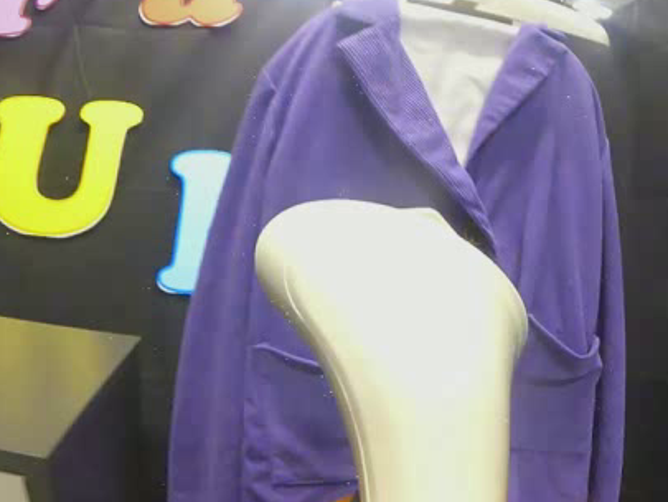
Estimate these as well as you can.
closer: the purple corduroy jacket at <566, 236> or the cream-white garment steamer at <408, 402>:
the cream-white garment steamer
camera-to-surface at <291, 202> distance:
46.2 cm
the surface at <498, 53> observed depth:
51.3 cm
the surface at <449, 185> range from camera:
45.1 cm
